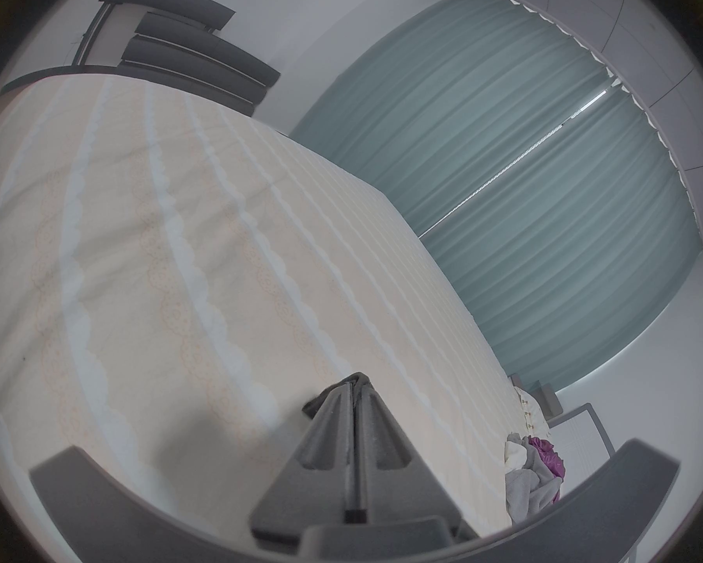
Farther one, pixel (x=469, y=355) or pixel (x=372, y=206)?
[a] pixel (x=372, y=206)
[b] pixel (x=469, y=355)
[a] pixel (x=372, y=206)
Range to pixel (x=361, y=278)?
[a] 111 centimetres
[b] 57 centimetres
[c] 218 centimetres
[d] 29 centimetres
[d] 29 centimetres
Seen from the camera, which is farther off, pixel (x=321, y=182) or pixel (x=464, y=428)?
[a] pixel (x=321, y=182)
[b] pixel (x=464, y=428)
[a] pixel (x=321, y=182)
